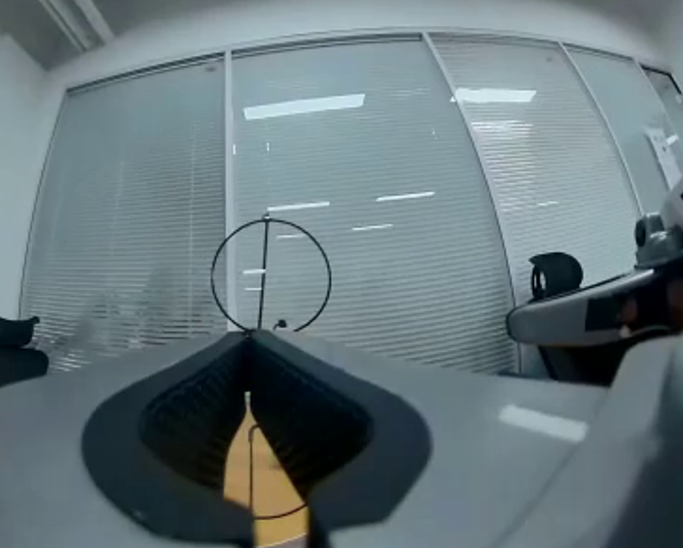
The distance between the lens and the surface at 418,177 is 118.0 cm.
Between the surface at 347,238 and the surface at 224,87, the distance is 93.6 cm.
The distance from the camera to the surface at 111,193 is 95.4 cm.
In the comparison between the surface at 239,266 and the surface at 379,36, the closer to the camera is the surface at 239,266.
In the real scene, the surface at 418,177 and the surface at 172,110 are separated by 119.8 cm, point to point.
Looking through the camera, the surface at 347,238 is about 110.9 cm away.
